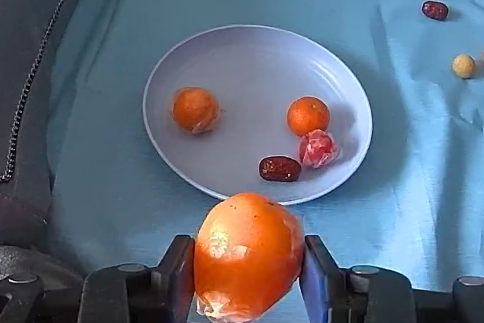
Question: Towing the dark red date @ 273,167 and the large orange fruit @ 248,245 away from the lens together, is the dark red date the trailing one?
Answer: No

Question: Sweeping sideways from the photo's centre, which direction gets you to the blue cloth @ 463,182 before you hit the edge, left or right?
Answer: Right

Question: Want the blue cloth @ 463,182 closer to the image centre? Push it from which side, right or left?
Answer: Right

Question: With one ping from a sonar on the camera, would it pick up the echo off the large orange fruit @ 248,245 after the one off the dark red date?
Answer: No

